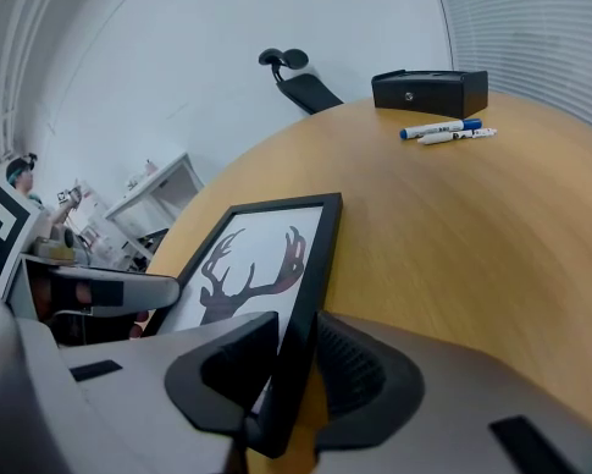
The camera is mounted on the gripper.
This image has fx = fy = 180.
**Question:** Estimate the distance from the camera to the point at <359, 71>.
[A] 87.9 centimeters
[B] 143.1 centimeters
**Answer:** [A]

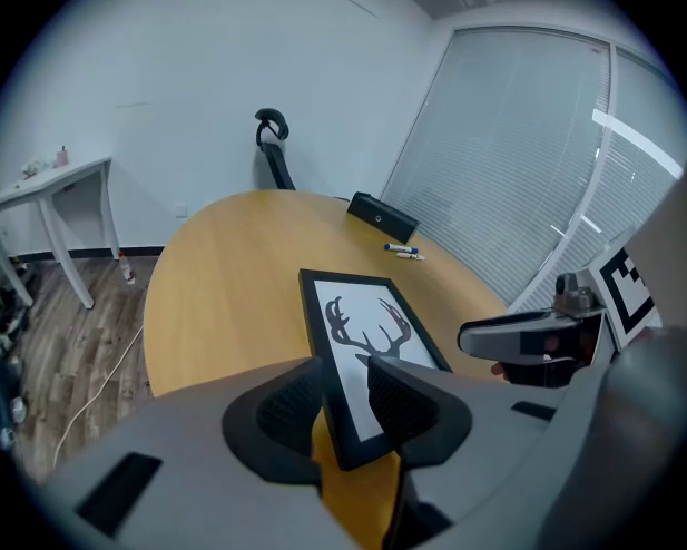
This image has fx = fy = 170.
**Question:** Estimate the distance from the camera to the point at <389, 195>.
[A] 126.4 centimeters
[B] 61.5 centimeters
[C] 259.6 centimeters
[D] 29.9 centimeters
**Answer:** [A]

